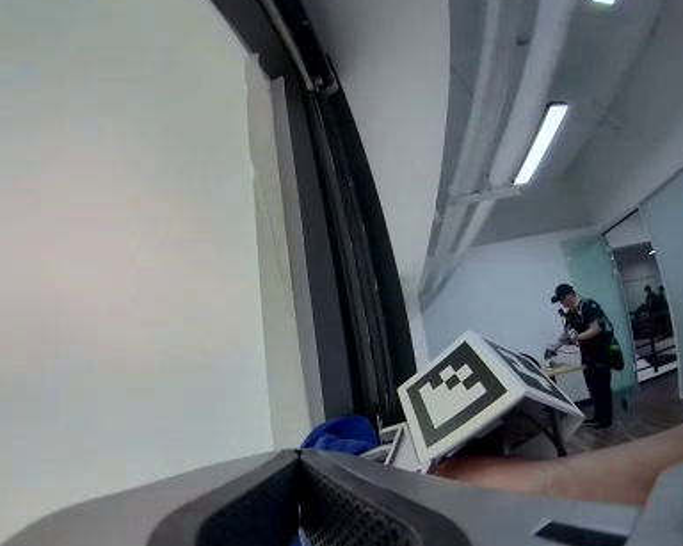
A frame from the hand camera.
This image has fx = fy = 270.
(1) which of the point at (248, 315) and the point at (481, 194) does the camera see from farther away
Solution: point at (481, 194)
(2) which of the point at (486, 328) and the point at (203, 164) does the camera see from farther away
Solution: point at (486, 328)
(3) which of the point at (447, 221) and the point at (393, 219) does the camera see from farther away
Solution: point at (447, 221)
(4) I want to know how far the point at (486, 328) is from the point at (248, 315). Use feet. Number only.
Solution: 13
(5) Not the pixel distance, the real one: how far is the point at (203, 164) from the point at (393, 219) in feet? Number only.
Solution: 4
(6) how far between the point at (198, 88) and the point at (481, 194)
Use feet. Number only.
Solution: 5
